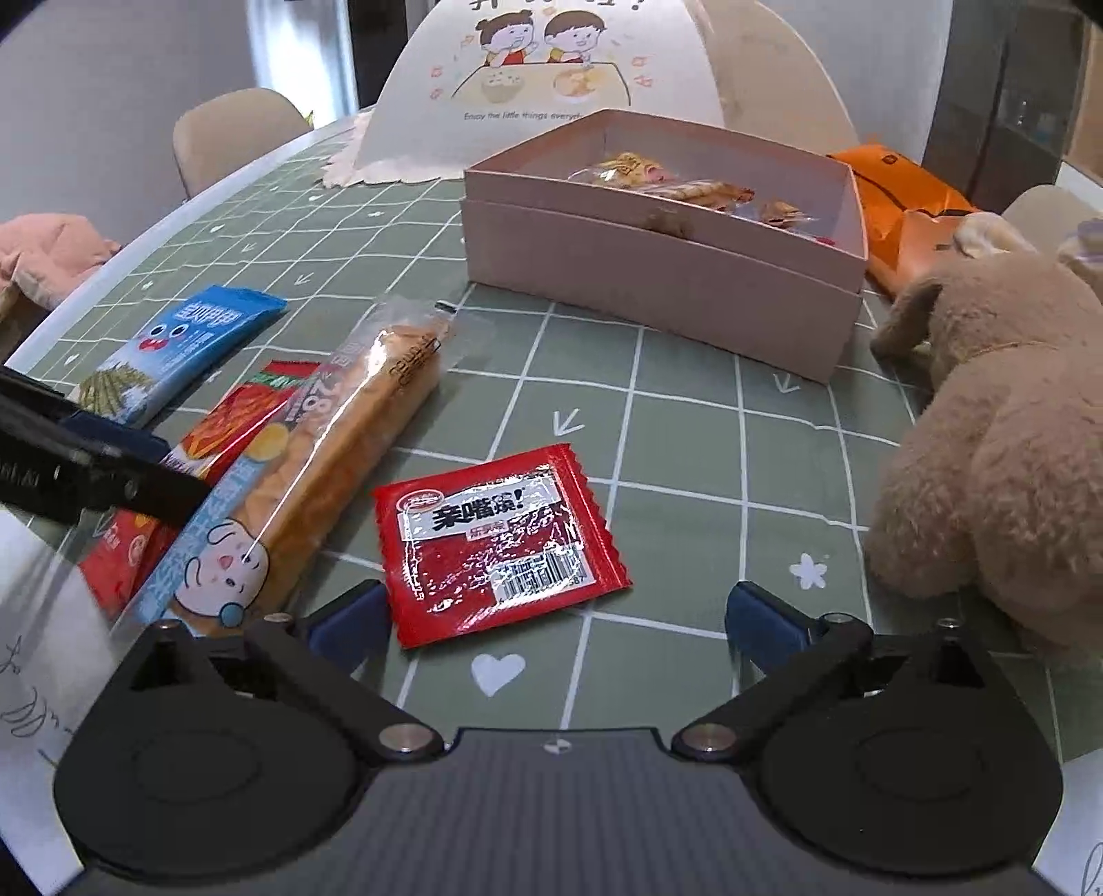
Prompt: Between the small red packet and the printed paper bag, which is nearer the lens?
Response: The small red packet

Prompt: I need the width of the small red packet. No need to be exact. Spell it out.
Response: Seven centimetres

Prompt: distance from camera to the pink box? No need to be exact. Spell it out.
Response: Twenty-two centimetres

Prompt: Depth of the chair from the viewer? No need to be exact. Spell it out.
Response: Seventy-seven centimetres

